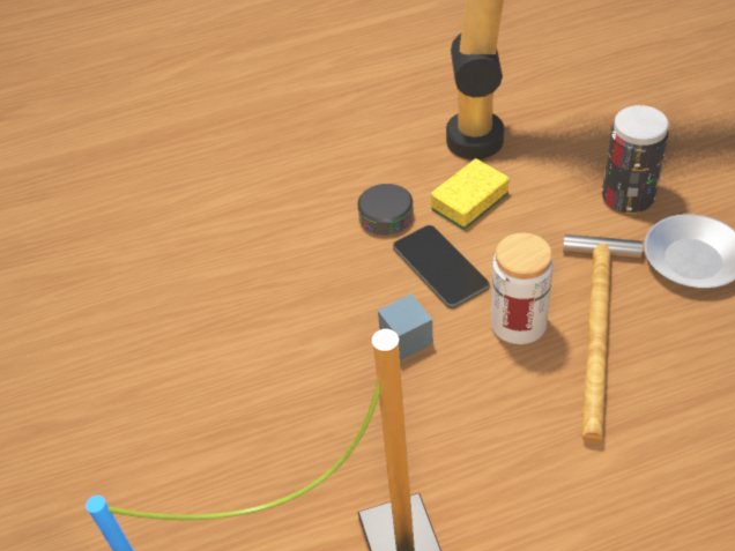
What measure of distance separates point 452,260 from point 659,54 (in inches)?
24.46

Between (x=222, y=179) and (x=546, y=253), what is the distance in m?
0.599

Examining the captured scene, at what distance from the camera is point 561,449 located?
3.847 ft

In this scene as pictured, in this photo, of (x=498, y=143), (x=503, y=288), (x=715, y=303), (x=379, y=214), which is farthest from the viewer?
(x=498, y=143)

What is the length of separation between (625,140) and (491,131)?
0.842 feet

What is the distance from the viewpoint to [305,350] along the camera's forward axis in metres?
1.304

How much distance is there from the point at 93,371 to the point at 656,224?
2.726ft

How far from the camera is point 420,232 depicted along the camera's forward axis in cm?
142.6

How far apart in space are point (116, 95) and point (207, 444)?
2.581 ft

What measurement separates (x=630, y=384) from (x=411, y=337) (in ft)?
0.951

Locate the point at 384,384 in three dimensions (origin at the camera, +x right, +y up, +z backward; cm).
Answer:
(1.5, -9.4, -82.3)

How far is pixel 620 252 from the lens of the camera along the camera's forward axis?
53.50 inches

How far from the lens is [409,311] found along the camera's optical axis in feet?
4.161

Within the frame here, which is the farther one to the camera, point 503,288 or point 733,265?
point 733,265

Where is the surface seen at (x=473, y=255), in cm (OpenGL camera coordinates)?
(15.6, 2.9, -139.9)

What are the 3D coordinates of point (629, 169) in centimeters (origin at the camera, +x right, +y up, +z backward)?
(37.7, 15.3, -136.3)

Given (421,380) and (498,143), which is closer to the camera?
(421,380)

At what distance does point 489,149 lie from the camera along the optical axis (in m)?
1.522

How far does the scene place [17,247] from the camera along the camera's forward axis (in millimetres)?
1480

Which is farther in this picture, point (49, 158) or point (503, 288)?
point (49, 158)

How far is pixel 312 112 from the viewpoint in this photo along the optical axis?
5.412ft

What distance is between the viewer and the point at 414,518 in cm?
111.0

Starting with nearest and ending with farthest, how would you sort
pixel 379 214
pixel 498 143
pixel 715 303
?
pixel 715 303 < pixel 379 214 < pixel 498 143
